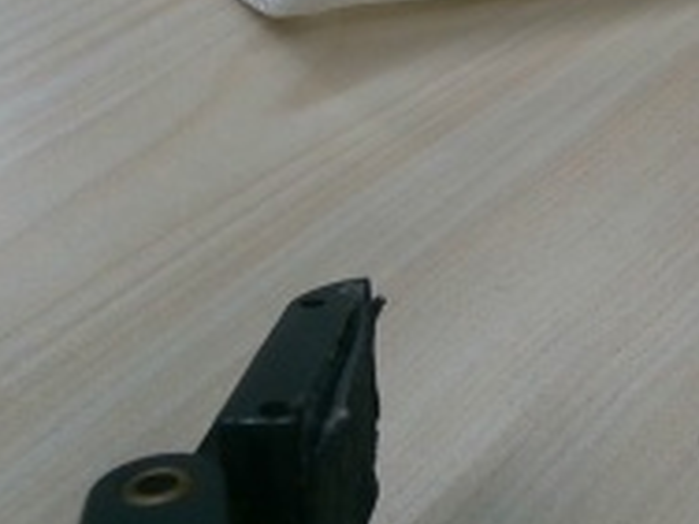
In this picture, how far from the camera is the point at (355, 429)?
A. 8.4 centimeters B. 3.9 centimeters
A. 8.4 centimeters
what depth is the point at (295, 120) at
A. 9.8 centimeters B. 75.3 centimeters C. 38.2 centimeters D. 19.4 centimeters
D. 19.4 centimeters
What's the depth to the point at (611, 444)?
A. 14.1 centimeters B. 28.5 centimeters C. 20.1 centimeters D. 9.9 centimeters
A. 14.1 centimeters
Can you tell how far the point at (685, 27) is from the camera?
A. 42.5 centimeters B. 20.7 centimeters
B. 20.7 centimeters
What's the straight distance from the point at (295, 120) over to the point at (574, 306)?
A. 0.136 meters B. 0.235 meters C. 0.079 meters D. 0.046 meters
C. 0.079 meters
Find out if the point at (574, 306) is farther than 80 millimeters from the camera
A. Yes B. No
A. Yes
